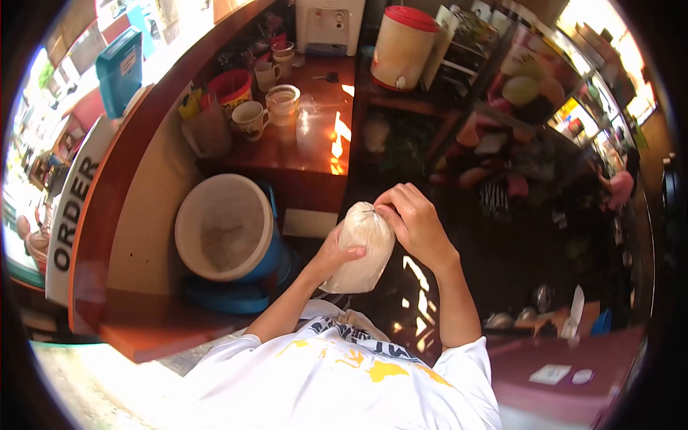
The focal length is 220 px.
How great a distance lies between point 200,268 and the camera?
1.598 ft

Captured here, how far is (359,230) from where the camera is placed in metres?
0.313

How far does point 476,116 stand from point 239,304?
1.426m

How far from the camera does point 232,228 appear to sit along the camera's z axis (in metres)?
0.651

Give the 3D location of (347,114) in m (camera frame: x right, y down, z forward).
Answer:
(0.021, -0.351, 0.766)

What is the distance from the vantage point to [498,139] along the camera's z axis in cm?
108.1

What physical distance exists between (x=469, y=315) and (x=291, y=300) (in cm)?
30.0

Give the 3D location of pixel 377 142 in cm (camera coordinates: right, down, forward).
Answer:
(23.2, -44.0, 139.2)

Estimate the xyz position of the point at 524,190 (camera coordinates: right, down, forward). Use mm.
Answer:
(1652, -170, 1490)

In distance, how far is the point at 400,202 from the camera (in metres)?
0.286

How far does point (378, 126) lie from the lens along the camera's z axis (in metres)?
1.316

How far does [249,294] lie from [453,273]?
80.1cm

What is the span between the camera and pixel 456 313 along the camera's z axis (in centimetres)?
28.2

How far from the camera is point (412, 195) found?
292 millimetres

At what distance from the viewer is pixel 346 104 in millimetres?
786

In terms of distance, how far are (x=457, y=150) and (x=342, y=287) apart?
1250 millimetres

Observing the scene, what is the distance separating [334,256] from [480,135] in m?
1.222
